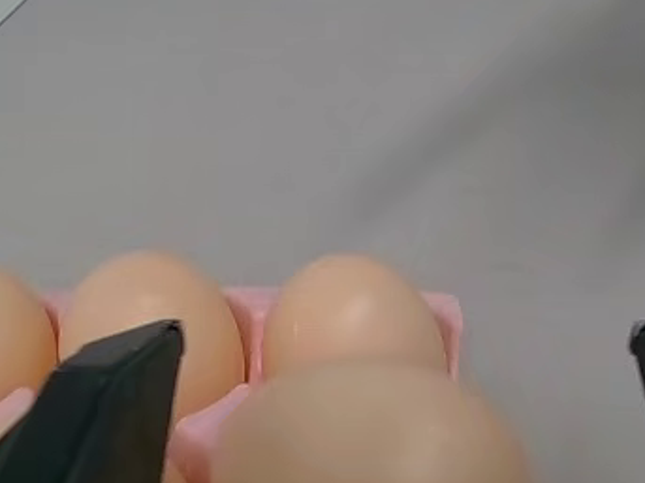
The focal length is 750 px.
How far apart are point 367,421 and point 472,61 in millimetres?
258

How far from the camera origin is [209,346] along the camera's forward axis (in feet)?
0.484

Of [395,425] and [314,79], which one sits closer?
[395,425]

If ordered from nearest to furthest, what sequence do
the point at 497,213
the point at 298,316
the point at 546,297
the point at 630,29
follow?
the point at 298,316, the point at 546,297, the point at 497,213, the point at 630,29

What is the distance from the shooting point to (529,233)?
0.227 meters

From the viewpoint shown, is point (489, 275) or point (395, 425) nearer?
point (395, 425)

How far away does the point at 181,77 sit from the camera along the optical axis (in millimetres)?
340

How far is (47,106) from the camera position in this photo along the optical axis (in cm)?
32.5

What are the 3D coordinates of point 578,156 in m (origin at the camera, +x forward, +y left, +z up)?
(0.263, -0.091, 0.030)

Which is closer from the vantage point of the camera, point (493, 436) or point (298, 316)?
point (493, 436)

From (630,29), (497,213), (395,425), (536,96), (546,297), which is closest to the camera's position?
(395,425)

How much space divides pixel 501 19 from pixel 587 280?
209 mm

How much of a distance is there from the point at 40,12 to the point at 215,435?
1.191ft

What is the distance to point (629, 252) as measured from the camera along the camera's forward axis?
0.217m

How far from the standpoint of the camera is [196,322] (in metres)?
0.150

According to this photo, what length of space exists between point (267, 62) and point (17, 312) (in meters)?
0.219

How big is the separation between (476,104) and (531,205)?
0.075 metres

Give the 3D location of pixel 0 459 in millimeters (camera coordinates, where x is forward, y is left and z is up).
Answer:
(66, 29, -20)

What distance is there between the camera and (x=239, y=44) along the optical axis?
0.367 m

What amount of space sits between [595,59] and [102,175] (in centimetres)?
21.7

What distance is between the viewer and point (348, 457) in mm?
104

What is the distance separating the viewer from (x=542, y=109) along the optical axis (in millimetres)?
294

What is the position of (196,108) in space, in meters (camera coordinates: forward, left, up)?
(0.313, 0.052, 0.055)
